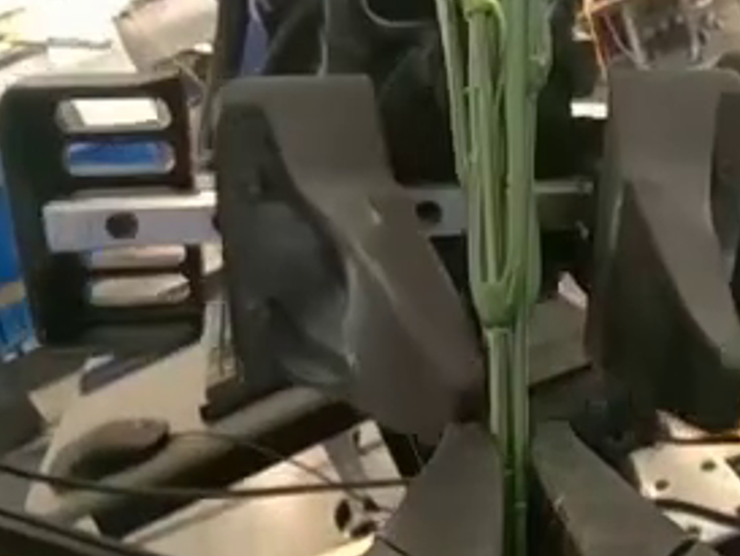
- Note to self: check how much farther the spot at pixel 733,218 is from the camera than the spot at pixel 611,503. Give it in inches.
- 3.5 in
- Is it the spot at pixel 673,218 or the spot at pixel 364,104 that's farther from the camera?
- the spot at pixel 364,104
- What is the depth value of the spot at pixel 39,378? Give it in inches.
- 114.5 in
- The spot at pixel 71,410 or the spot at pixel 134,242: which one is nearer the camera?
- the spot at pixel 134,242
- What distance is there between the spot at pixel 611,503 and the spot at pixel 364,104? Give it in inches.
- 4.1 in
